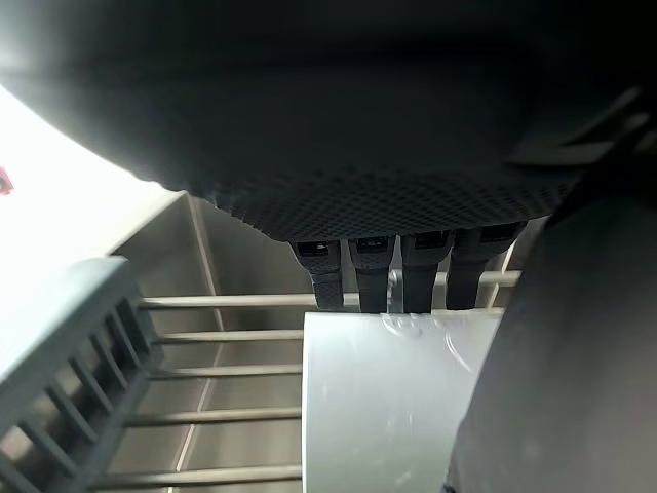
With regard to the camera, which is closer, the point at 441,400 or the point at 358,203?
the point at 358,203

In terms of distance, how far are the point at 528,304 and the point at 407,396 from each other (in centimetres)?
5.6

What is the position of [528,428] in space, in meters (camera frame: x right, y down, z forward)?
(0.040, 0.037, 0.068)

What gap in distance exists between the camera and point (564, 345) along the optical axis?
0.209 ft

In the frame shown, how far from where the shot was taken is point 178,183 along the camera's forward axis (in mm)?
66

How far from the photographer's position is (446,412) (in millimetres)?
108

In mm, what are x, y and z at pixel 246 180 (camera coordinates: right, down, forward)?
(-20, -16, 65)

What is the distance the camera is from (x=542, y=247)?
0.246 ft

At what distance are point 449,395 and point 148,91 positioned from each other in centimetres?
11.7

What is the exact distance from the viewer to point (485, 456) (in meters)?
0.079

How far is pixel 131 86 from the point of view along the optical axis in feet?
0.148

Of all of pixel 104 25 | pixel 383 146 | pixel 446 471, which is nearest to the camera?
pixel 104 25

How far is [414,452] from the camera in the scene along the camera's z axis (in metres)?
0.105

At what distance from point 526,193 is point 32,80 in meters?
0.093

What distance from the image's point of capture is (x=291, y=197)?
0.071m

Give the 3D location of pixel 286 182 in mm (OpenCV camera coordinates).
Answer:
(-12, -16, 66)

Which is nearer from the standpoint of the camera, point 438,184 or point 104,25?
point 104,25

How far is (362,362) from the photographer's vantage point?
0.118 metres

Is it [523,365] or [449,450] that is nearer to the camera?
[523,365]

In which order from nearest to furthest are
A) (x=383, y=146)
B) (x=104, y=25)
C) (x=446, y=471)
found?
(x=104, y=25) < (x=383, y=146) < (x=446, y=471)

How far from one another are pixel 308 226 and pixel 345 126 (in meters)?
0.035

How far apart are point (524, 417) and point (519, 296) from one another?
28 mm

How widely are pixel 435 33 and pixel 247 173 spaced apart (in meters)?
0.040
